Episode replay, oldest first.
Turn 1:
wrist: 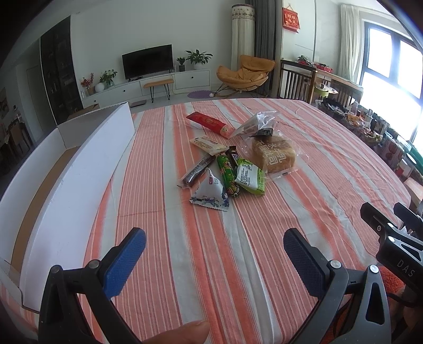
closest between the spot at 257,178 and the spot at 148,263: The spot at 148,263.
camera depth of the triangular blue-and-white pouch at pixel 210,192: 235 millimetres.
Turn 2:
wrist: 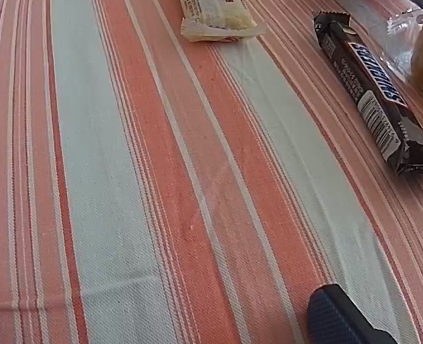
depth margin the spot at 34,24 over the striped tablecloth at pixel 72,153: 49 millimetres.
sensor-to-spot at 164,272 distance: 119 millimetres.
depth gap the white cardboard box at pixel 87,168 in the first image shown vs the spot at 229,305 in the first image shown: 65 millimetres.
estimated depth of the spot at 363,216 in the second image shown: 143 millimetres.
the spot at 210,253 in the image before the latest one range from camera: 194 millimetres.
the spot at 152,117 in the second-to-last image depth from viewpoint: 502 millimetres.
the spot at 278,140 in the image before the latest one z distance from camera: 293 millimetres.
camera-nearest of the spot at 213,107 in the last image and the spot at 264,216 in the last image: The spot at 264,216 in the last image.
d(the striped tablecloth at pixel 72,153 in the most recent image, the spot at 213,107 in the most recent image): 62 millimetres.
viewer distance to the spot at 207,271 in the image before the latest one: 177 millimetres.
